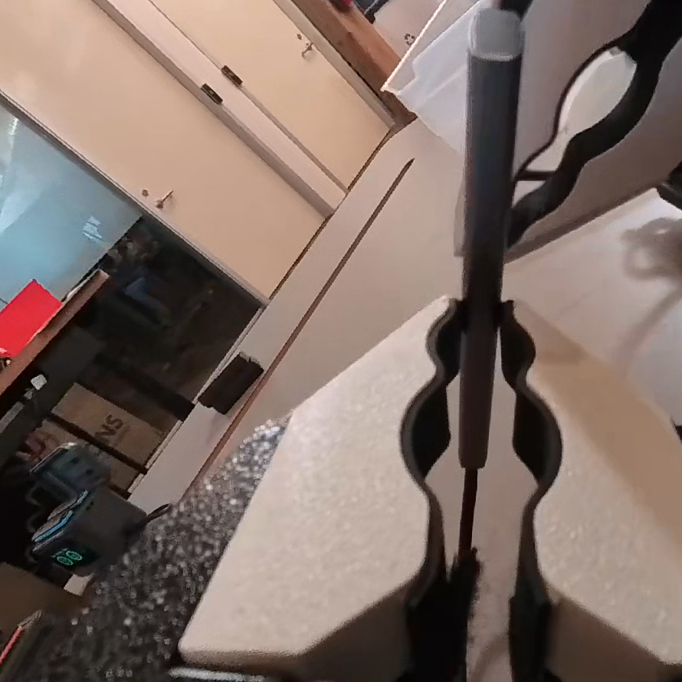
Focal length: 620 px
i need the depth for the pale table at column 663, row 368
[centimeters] 20.0
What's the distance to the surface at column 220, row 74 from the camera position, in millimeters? 4721
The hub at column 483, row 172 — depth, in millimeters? 112
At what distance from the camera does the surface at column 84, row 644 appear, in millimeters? 71
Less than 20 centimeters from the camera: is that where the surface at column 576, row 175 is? Yes
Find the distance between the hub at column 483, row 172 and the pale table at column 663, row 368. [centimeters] 13.2
